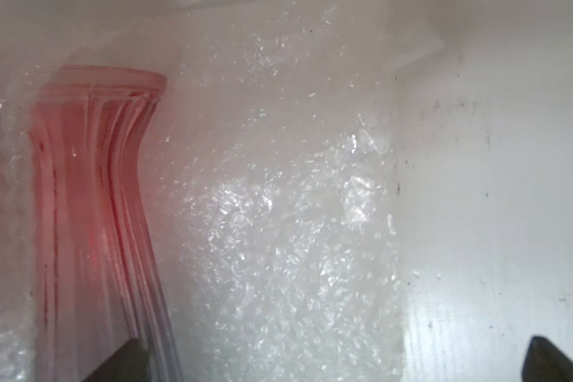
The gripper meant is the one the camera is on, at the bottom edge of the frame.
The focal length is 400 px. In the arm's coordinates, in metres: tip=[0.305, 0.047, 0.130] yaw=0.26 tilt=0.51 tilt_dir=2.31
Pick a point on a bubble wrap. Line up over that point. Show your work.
Bubble wrap: pixel (267, 159)
Spot straight below the gripper: (383, 240)
Offset right in the image ≈ -0.064 m
Offset up in the image ≈ 0.038 m
Image right, in the arm's axes = (cos(yaw), sin(yaw)) = (cos(0.26), sin(0.26)) = (0.966, 0.257)
Image up, in the arm's axes = (-sin(yaw), cos(yaw)) = (-0.257, 0.966)
Move = offset right × image right + offset up × image up = -0.064 × (0.966, 0.257) + 0.038 × (-0.257, 0.966) = (-0.072, 0.020) m
Target = tip + move = (0.305, 0.047) + (-0.072, 0.020) = (0.233, 0.067) m
Length of the move = √((-0.072)² + 0.020²) = 0.075 m
Lined up to begin with (within 0.02 m)? 0.075 ≥ 0.02, so no
